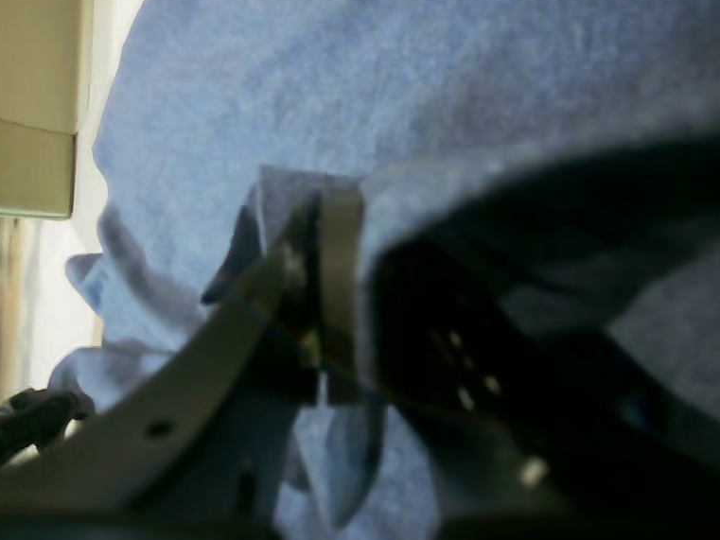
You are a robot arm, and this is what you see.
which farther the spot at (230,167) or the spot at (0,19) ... the spot at (0,19)
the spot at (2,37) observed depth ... 0.563 m
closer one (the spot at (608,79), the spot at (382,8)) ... the spot at (608,79)
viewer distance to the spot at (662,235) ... 0.107 m
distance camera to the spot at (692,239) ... 0.103 m
